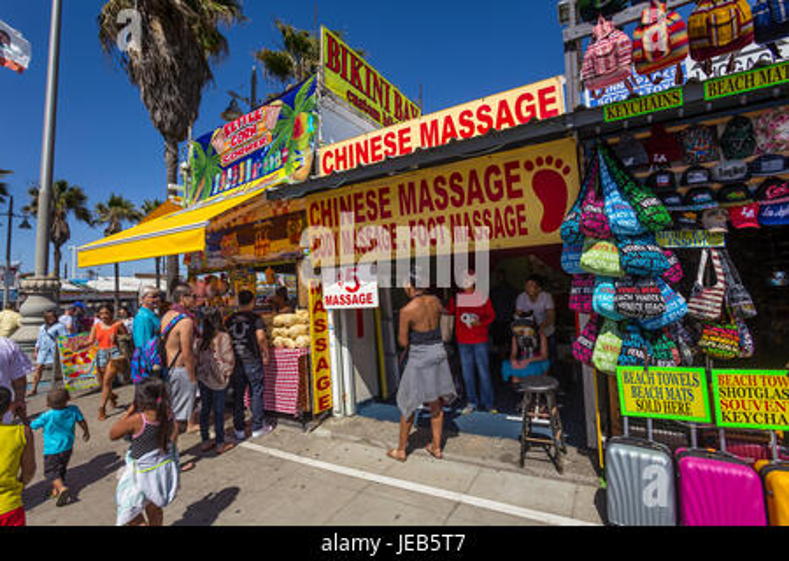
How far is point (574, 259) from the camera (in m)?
3.32
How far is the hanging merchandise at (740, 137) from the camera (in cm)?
297.9
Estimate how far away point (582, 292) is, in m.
3.33
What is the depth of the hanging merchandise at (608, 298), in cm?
302.3
